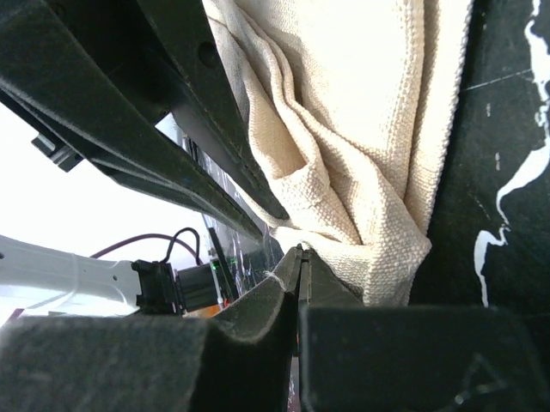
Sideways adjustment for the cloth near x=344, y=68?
0.013 m right
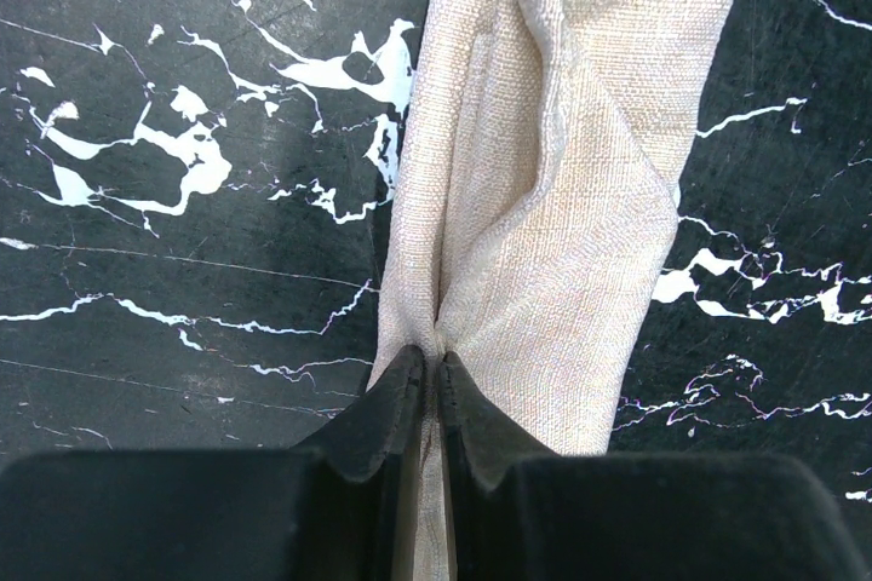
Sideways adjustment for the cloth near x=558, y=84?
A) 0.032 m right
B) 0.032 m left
A)
